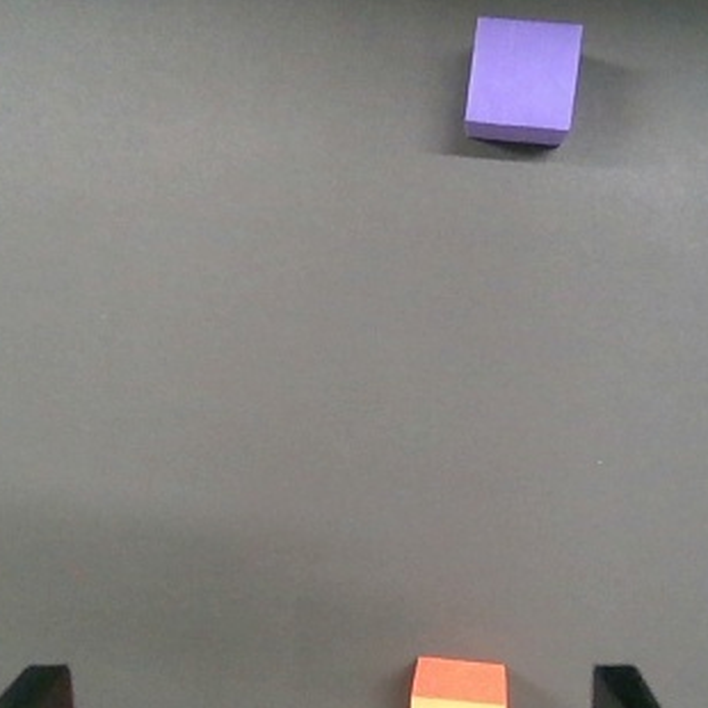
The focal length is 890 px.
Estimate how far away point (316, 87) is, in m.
0.585
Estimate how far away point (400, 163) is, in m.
0.584
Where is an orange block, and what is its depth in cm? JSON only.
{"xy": [462, 700], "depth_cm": 56.1}
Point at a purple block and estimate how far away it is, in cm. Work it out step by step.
Location: (528, 60)
Endpoints: (472, 75), (574, 86)
Apparent size = sqrt((574 - 472)**2 + (86 - 75)**2) = 103 px
Actual size ~ 6.0 cm
Distance from the camera = focal length * actual size / apparent size = 890 * 6.0 / 103 = 51.8 cm
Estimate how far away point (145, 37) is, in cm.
59.6
